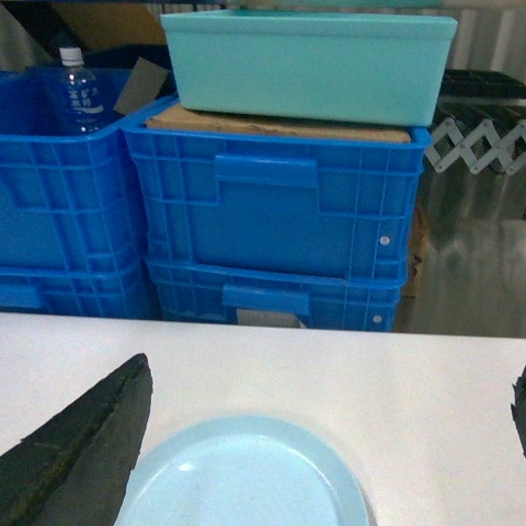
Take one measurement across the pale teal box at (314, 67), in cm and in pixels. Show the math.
Real size ~ 29.8 cm
Edges: (172, 63), (443, 72)
Size in pixels = sqrt((443 - 172)**2 + (72 - 63)**2) = 271 px
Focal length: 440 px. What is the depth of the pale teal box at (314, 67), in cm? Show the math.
Depth = focal length * real size / size in pixels = 440 * 29.8 / 271 = 48.4 cm
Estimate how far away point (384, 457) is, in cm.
36.4
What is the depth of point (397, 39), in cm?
43.3
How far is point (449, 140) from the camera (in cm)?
131.9
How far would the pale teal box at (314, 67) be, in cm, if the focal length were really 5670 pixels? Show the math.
Depth = focal length * real size / size in pixels = 5670 * 29.8 / 271 = 623.5 cm
